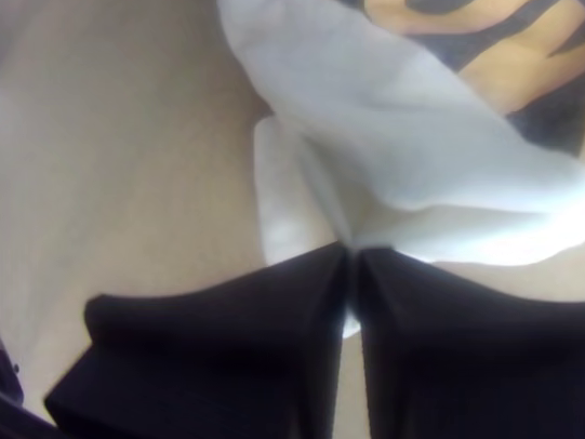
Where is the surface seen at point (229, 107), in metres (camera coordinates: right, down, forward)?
(-0.034, -0.058, 0.190)

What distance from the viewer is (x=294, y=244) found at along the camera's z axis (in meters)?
0.153

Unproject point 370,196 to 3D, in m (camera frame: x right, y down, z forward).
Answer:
(0.030, -0.009, 0.143)

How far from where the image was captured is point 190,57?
8.23 inches

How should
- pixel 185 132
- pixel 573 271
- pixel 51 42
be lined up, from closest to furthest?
pixel 573 271, pixel 185 132, pixel 51 42

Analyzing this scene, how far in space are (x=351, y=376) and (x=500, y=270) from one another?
72mm

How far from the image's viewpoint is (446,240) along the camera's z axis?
0.131 meters

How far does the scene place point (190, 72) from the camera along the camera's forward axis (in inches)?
8.08

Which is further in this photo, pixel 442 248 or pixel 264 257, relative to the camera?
pixel 264 257

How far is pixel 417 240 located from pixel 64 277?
0.667 ft

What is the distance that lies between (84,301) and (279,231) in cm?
13.0

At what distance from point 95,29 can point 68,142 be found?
111 mm

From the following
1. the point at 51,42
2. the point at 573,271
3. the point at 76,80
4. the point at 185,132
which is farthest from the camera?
the point at 51,42

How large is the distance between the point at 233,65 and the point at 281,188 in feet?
0.286

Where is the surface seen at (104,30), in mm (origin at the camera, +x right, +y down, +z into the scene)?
(-165, -145, 253)

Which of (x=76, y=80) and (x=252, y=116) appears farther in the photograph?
(x=76, y=80)

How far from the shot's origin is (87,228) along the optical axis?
201 millimetres

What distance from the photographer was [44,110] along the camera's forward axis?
250 millimetres

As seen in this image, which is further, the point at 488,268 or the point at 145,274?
the point at 145,274

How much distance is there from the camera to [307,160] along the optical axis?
0.511ft

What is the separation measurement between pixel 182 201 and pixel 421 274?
5.55 inches

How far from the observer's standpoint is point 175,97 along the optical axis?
0.203 meters

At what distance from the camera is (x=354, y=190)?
14.6cm
